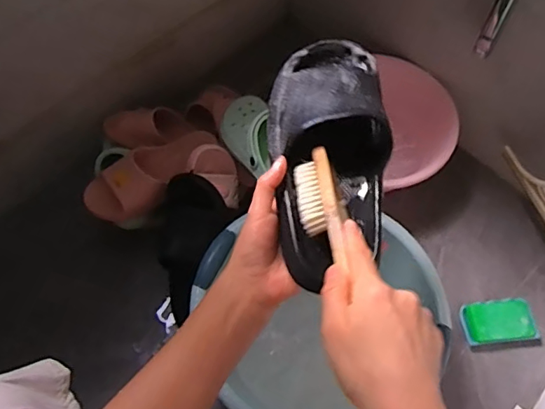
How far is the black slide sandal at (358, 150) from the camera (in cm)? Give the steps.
Edges: (318, 41), (318, 293)
Physical size ≈ 23.9 cm
Apparent size = 293 - 41 = 252 px
Focal length ≈ 500 px
Depth = focal length × physical size / apparent size = 500 × 23.9 / 252 = 47.4 cm
